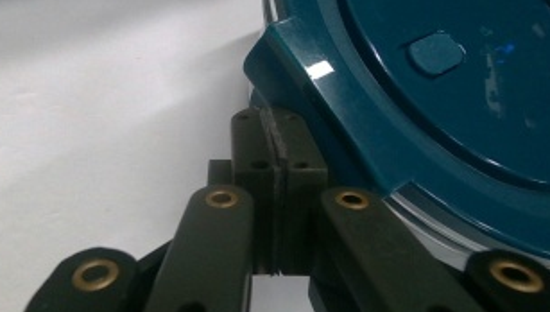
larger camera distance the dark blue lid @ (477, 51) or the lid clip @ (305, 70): The dark blue lid.
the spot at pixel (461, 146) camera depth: 3.9 in.
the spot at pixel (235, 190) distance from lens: 3.1 in.
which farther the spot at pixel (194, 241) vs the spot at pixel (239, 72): The spot at pixel (239, 72).
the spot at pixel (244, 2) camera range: 7.8 in.
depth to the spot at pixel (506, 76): 4.9 in.
